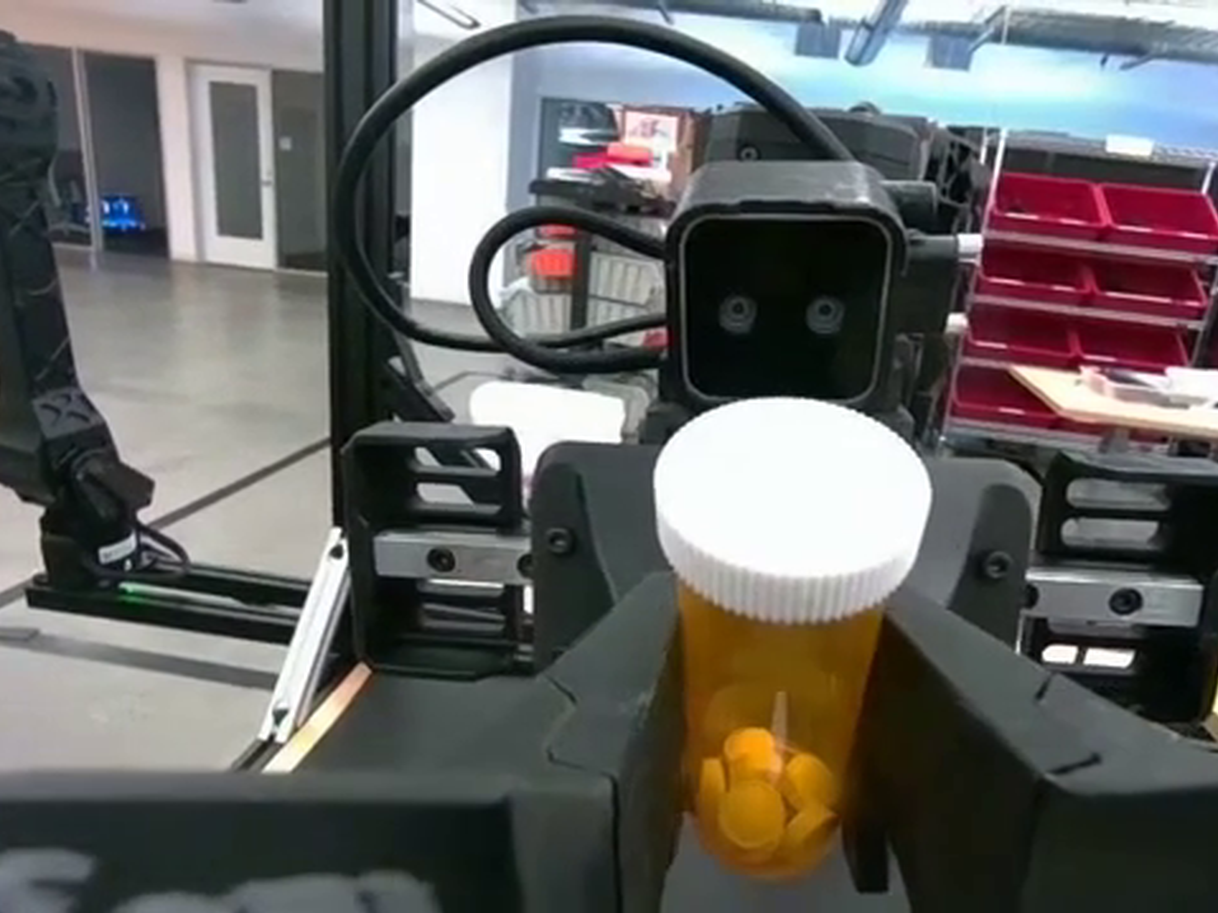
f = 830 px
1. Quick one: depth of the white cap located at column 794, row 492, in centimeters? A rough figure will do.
8 cm
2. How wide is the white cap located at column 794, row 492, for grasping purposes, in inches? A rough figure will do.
1 in
